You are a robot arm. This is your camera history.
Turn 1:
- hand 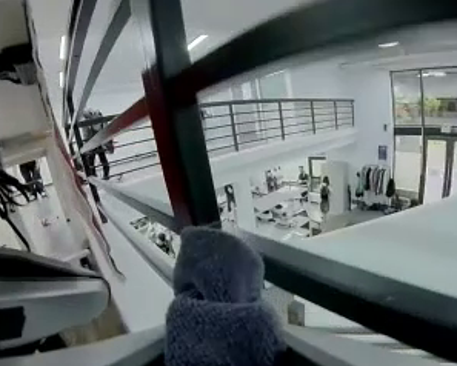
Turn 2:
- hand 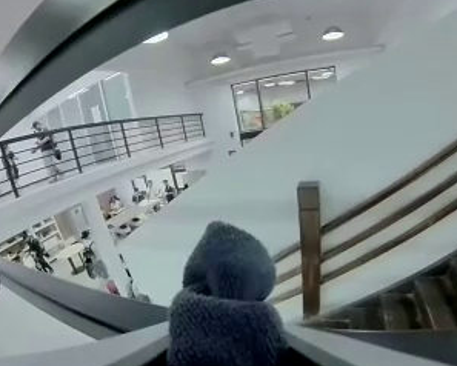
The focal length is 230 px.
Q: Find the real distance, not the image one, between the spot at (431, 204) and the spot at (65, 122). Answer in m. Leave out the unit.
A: 8.66
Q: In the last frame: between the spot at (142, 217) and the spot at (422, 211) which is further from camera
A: spot at (142, 217)
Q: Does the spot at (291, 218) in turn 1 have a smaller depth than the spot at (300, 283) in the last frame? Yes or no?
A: no
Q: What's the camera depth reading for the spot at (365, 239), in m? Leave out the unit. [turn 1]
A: 1.60
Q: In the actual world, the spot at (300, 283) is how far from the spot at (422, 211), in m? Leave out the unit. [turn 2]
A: 1.06
